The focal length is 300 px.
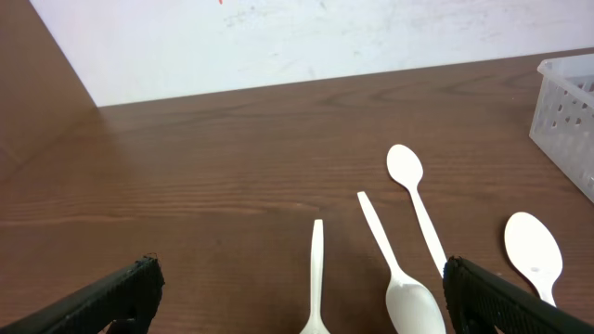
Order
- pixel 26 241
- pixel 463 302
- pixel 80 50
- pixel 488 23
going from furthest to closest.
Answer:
pixel 80 50
pixel 488 23
pixel 26 241
pixel 463 302

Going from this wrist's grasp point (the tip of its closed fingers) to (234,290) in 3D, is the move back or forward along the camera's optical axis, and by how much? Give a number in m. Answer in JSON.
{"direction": "forward", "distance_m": 0.170}

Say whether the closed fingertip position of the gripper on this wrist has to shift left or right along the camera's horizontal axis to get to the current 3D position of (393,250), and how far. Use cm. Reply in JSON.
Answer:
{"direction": "right", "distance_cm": 8.7}

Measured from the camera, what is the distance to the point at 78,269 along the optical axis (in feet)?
1.02

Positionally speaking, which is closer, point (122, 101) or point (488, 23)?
point (488, 23)

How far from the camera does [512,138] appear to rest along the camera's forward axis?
0.37 metres

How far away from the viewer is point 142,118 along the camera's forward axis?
1.917ft

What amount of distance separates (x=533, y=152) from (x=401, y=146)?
0.15m

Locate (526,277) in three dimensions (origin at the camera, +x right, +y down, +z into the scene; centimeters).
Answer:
(17.8, 8.6, 23.3)

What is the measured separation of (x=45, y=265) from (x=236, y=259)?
216mm

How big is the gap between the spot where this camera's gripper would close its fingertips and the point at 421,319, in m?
0.17

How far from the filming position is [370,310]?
0.23 meters

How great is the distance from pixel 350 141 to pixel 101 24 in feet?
1.62

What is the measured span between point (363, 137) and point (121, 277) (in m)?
0.37

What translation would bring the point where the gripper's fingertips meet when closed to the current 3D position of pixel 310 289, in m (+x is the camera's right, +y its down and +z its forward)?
(0.010, 0.070, 0.161)

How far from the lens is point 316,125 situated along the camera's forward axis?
46.0 centimetres

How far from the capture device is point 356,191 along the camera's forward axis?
1.110 ft

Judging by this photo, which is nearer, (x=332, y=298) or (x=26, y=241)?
(x=332, y=298)

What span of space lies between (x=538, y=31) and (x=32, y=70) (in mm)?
870

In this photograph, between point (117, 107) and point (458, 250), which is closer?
point (458, 250)

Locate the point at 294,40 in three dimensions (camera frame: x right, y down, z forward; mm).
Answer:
(-8, -226, 534)

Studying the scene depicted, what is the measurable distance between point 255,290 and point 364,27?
0.45m

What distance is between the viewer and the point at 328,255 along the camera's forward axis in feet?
0.92

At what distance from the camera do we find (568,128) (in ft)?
0.96

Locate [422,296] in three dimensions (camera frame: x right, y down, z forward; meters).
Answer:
(0.094, 0.098, 0.228)

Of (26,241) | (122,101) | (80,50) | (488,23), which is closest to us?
(26,241)

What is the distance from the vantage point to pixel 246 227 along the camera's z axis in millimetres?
323
